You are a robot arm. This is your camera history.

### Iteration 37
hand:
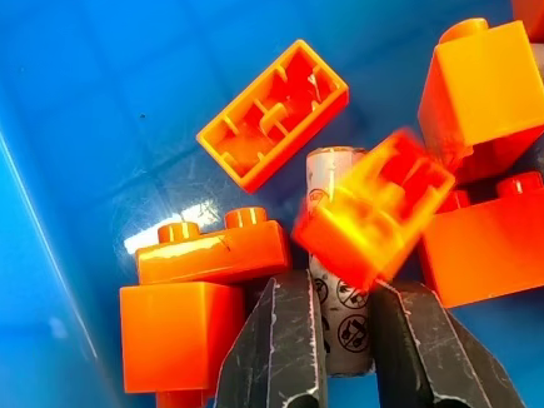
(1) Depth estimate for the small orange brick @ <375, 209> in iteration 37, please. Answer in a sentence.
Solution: The camera is 0.081 meters from the small orange brick @ <375, 209> in iteration 37.

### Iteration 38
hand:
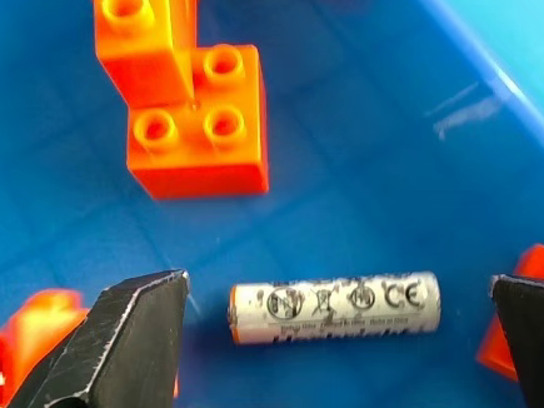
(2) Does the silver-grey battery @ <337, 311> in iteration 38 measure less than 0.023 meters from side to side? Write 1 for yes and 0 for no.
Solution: 1
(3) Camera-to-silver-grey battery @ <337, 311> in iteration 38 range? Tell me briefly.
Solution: Somewhere near 0.105 meters.
